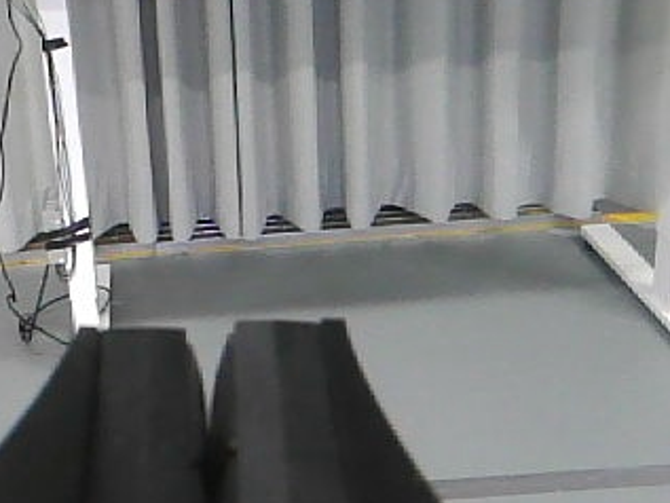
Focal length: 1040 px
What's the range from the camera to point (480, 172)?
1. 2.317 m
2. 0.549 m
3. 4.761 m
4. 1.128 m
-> 1
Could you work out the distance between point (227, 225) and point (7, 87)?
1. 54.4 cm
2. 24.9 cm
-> 1
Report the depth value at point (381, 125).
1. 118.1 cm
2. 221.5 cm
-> 2
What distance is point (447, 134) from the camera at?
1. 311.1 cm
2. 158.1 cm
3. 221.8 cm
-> 3
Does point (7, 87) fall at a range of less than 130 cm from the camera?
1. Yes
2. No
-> 2
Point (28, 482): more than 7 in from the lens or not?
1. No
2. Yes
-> 1
